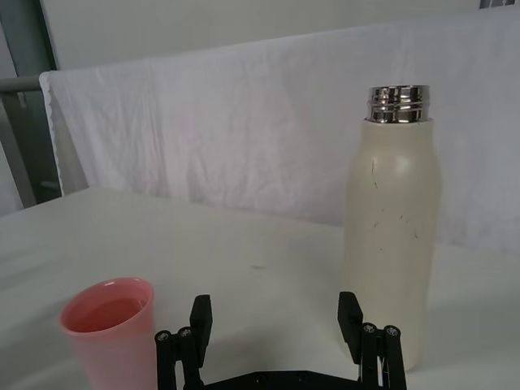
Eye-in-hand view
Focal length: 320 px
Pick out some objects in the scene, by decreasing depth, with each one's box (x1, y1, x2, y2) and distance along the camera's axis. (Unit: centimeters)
- white cloth: [41, 9, 520, 253], 60.7 cm
- pink cup: [60, 278, 157, 390], 27.0 cm
- beige metal bottle: [345, 86, 440, 369], 20.8 cm

